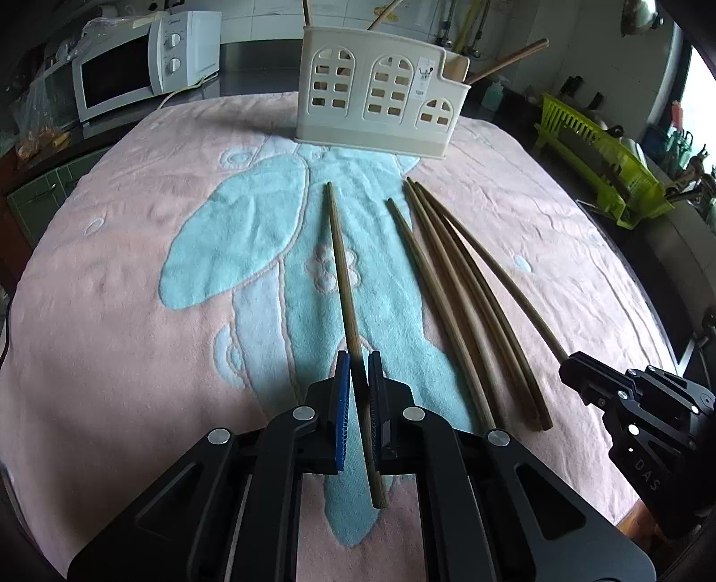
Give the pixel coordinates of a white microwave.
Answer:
[134, 67]

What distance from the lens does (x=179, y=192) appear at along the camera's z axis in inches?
7.93

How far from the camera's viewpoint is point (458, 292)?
182 millimetres

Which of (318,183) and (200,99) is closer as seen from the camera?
(318,183)

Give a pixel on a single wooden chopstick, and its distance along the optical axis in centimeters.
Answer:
(343, 269), 17.5 centimeters

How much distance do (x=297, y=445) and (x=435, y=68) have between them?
0.33 m

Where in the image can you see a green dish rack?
(600, 161)

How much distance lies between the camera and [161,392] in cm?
11.0

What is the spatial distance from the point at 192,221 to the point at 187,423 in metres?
0.15

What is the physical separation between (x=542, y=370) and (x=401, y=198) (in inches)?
7.39

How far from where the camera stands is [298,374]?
0.14m

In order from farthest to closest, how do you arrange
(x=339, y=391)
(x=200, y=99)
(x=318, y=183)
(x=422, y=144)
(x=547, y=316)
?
(x=200, y=99), (x=422, y=144), (x=318, y=183), (x=547, y=316), (x=339, y=391)

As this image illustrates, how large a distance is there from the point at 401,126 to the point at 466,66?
127mm

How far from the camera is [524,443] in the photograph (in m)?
0.13

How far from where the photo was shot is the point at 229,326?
14.3 cm

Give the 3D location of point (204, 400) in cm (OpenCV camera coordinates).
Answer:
(-7.9, 5.6, 11.5)

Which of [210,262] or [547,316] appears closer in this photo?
[210,262]

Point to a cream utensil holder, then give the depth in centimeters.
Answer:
(381,90), 23.8 centimeters

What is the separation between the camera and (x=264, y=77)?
602 millimetres

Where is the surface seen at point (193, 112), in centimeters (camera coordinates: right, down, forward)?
(-28.9, -30.6, 33.8)

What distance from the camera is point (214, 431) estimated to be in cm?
6.6
